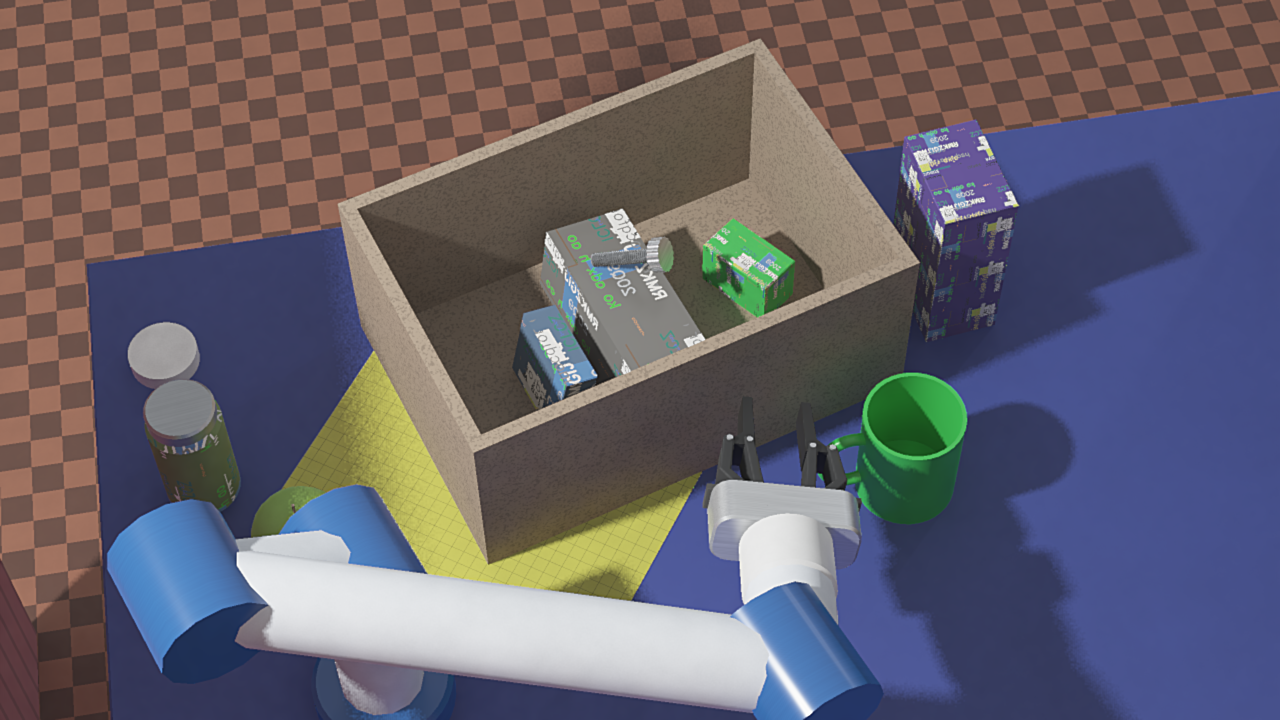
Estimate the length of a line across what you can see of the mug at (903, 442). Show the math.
True span ≈ 9.2 cm
Endpoints: (863, 410), (954, 484)
Span in pixels = √((954 - 863)² + (484 - 410)²) = 117 px
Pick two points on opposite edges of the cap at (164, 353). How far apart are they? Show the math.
True span ≈ 5.6 cm
Endpoints: (130, 363), (196, 345)
Span in pixels = √((196 - 130)² + (363 - 345)²) = 68 px
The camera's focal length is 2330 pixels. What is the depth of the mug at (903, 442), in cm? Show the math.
Depth = focal length × true span / span in pixels = 2330 × 9.2 / 117 = 183.2 cm
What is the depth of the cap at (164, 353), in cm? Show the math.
Depth = focal length × true span / span in pixels = 2330 × 5.6 / 68 = 191.9 cm
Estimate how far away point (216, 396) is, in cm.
195.1
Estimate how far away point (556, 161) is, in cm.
191.8
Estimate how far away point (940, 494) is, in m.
1.851
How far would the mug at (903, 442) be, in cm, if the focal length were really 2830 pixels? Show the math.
Depth = focal length × true span / span in pixels = 2830 × 9.2 / 117 = 222.5 cm
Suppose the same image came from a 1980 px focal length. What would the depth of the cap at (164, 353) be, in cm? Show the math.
Depth = focal length × true span / span in pixels = 1980 × 5.6 / 68 = 163.1 cm
